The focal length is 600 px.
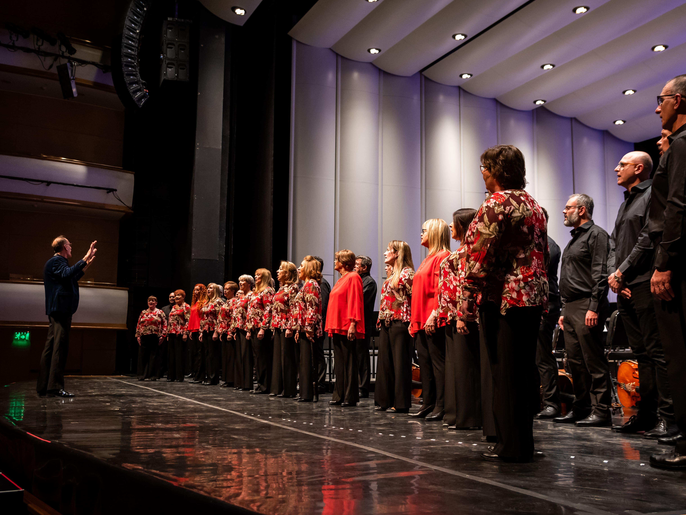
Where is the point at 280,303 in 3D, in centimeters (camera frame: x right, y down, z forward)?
(-74, 54, 715)

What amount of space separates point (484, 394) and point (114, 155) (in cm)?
1428

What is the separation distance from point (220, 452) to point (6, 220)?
1366 centimetres

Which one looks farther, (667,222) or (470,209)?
(470,209)

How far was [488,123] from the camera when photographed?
599 inches

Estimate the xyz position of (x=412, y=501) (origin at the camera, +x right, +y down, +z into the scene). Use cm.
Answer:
(21, 73, 182)

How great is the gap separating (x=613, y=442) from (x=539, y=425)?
0.89m

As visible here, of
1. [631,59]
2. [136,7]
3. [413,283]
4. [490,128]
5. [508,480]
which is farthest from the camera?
[490,128]

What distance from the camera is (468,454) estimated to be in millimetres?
2867

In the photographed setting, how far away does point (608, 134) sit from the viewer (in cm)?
1654

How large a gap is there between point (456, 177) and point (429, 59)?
9.41 feet

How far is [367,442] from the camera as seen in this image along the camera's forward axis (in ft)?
10.7

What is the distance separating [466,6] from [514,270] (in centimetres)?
1029

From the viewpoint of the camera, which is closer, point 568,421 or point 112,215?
point 568,421

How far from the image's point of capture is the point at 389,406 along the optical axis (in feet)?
18.3

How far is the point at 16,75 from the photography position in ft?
43.8

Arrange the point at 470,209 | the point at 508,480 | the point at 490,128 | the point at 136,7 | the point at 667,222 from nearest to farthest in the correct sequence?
the point at 508,480 → the point at 667,222 → the point at 470,209 → the point at 136,7 → the point at 490,128

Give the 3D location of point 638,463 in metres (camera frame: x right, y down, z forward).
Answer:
(1.30, 0.90, 2.65)

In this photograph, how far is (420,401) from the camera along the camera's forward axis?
22.2 ft

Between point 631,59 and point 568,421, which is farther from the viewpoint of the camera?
point 631,59

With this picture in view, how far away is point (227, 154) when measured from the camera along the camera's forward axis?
513 inches

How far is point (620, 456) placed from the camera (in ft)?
9.40

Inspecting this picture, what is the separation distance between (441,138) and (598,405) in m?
11.2
